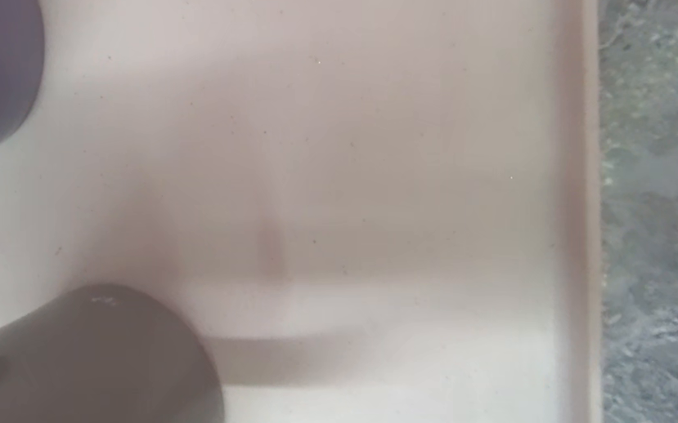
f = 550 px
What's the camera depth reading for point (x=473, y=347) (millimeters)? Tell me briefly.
Point (x=473, y=347) is at a depth of 160 mm.
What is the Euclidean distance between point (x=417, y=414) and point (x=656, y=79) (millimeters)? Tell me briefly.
Taking depth into account, point (x=417, y=414) and point (x=656, y=79) are 102 mm apart.
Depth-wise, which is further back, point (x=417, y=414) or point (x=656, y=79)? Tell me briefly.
Comparing how far point (x=417, y=414) and point (x=656, y=79) are from the camera, the farther is point (x=417, y=414).
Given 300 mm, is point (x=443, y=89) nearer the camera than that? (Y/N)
Y
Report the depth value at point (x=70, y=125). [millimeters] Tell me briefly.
In this image, the depth of point (x=70, y=125) is roughly 169 mm.
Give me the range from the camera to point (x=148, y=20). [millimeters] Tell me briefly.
From where the picture was taken, point (x=148, y=20) is about 157 mm away.
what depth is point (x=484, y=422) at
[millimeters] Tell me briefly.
Point (x=484, y=422) has a depth from the camera of 164 mm.
